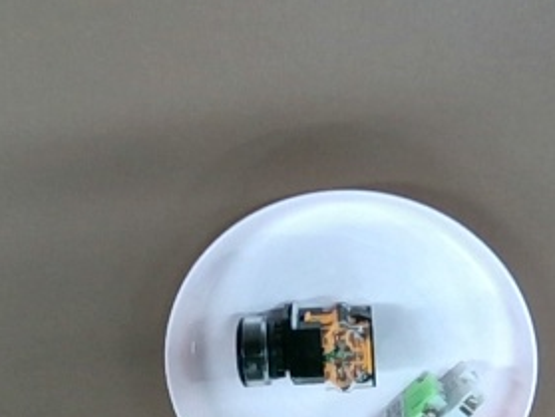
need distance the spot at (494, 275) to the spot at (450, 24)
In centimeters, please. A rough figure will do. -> ~12 centimeters
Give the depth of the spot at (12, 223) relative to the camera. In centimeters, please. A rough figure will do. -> ~40 centimeters
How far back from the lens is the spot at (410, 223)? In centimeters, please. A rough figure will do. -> ~37 centimeters
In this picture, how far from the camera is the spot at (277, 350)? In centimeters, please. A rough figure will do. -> ~36 centimeters
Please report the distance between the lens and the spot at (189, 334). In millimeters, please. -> ~388 millimeters
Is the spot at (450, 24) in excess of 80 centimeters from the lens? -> no
